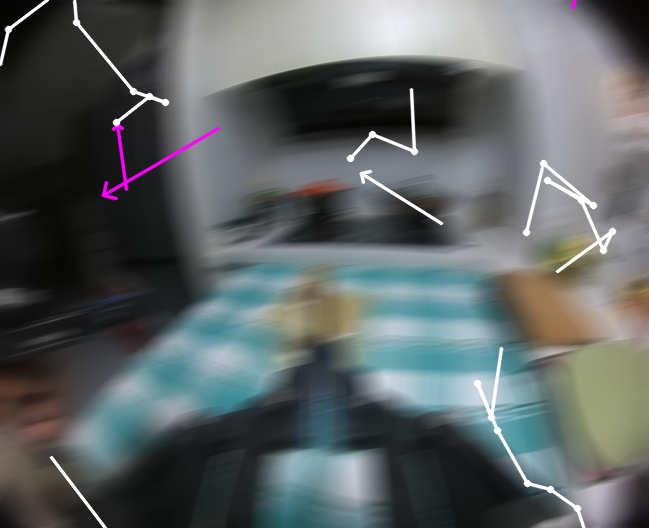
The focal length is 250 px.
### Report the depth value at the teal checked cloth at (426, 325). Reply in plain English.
The teal checked cloth at (426, 325) is at a depth of 53.9 centimetres.

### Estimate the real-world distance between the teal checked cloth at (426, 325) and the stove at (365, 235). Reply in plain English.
The distance of the teal checked cloth at (426, 325) from the stove at (365, 235) is about 53.1 centimetres.

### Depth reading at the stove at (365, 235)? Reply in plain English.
The stove at (365, 235) lies at roughly 98.2 centimetres from the camera.

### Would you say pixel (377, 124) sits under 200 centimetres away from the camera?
yes

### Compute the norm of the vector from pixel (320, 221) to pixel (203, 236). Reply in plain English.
As the crow flies, pixel (320, 221) to pixel (203, 236) is 50.6 centimetres.

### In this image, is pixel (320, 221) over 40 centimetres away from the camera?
yes

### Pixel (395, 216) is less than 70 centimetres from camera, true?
no

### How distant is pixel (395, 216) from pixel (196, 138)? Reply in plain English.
The Euclidean distance from pixel (196, 138) to pixel (395, 216) measures 102.0 centimetres.

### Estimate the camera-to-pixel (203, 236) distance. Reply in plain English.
Pixel (203, 236) appears at a camera distance of 93.8 centimetres.

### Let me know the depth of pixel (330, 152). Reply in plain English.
The depth of pixel (330, 152) is 121.1 centimetres.

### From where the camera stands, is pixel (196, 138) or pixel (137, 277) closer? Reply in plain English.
Between pixel (196, 138) and pixel (137, 277), the one closer to the camera is pixel (196, 138).

